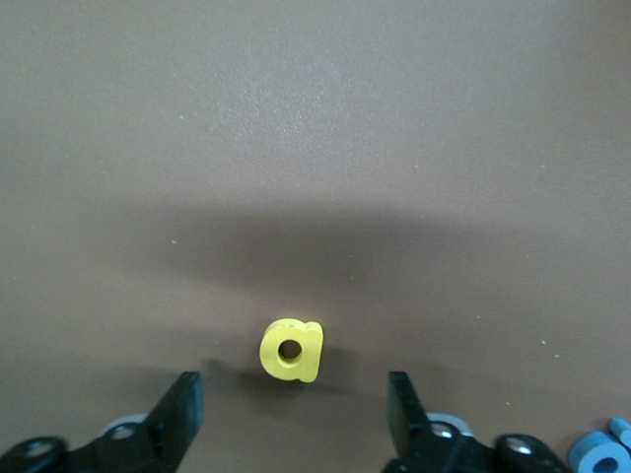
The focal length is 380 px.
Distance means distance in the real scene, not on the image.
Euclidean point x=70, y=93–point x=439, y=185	15 centimetres
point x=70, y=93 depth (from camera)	14 centimetres
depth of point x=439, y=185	15 centimetres
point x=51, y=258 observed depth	16 centimetres
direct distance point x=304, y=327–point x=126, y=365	8 centimetres
